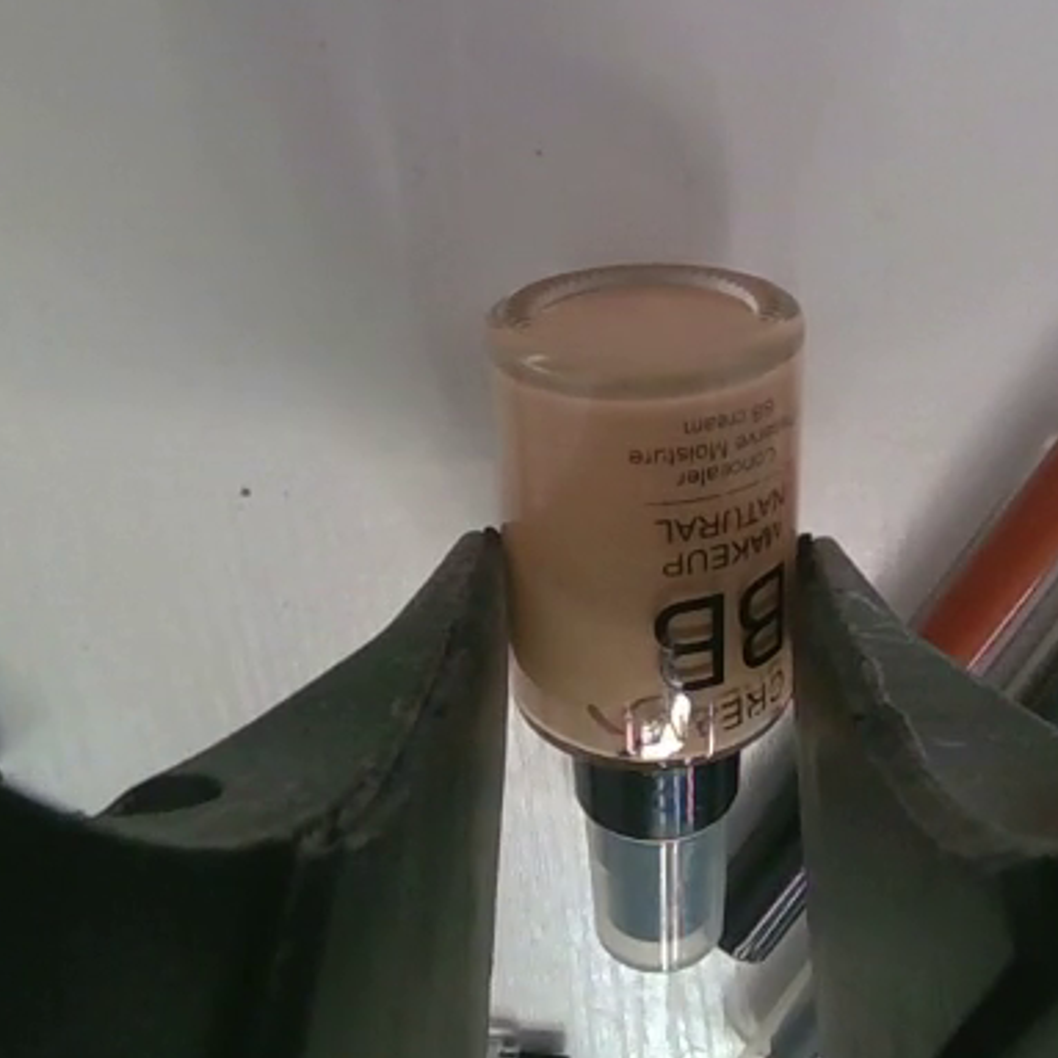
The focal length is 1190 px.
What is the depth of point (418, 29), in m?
0.139
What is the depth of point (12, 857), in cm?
3.6
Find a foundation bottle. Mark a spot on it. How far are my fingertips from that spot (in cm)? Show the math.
Where the fingertips would meet: at (656, 558), depth ≈ 14.9 cm
Foundation bottle: at (642, 349), depth ≈ 12.7 cm
Ahead = object depth − fingertip depth = 12.7 − 14.9 = -2.2 cm
Right of the fingertips ≈ -0.1 cm
Down from the fingertips ≈ -2.5 cm
Total distance = √(ahead² + right² + down²) = √((-2.2)² + (-0.1)² + (-2.5)²) = 3.3 cm
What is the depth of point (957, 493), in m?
0.171
